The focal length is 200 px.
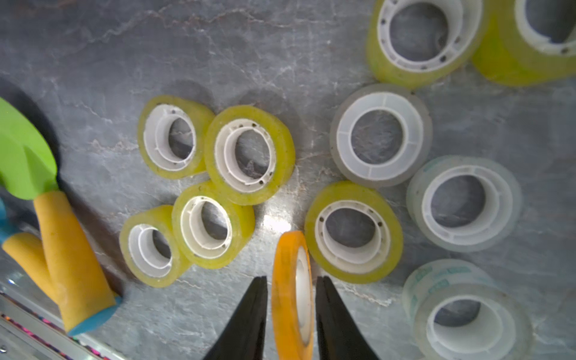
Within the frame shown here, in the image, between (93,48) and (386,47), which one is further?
(93,48)

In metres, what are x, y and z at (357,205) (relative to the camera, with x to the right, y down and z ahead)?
(0.035, 0.014, 0.102)

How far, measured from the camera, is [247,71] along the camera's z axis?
0.116 m

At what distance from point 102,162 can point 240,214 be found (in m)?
0.122

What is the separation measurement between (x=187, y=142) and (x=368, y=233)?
0.409 feet

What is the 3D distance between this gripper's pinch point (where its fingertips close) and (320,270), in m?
0.035

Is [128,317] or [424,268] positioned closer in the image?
[424,268]

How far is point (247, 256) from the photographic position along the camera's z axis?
0.136 meters

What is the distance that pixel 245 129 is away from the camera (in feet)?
0.357

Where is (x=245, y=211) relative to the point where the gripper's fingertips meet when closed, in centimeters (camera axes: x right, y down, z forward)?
(-2.6, -3.1, 2.5)

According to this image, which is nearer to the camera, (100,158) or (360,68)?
(360,68)

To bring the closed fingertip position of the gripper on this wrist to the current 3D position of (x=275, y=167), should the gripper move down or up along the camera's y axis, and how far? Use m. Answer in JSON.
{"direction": "up", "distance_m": 0.054}

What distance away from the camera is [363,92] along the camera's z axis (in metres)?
0.099

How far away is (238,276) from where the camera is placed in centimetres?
14.0

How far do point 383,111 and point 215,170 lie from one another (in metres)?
0.093

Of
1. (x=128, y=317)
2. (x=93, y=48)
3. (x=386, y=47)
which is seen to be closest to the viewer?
(x=386, y=47)

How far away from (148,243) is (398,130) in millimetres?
175

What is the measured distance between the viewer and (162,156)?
0.124m

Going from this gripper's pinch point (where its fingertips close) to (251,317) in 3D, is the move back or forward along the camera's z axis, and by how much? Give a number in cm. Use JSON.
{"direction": "back", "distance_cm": 2.7}

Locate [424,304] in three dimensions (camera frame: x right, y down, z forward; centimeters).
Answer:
(6.7, 5.9, 9.9)

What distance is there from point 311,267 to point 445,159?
9.1 cm

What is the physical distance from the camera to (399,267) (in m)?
0.116

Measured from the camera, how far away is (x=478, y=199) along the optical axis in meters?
0.101

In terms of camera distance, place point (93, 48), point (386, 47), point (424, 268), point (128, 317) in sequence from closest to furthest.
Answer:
1. point (386, 47)
2. point (424, 268)
3. point (93, 48)
4. point (128, 317)

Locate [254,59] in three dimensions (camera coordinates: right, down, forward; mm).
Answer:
(-19, -61, 114)

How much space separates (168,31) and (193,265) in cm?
14.5

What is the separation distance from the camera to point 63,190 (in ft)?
0.546
